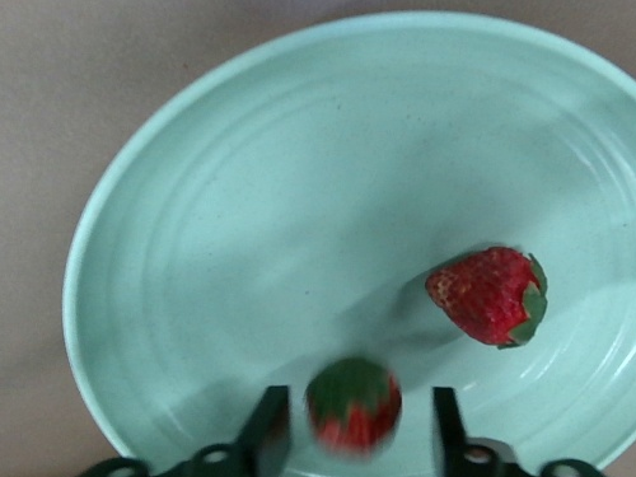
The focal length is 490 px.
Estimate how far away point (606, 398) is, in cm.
18.9
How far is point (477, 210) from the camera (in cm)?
15.9
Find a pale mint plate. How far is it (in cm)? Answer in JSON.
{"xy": [263, 230], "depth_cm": 15.2}
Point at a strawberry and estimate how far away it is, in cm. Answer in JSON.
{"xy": [490, 291], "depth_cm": 14.7}
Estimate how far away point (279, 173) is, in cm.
14.5
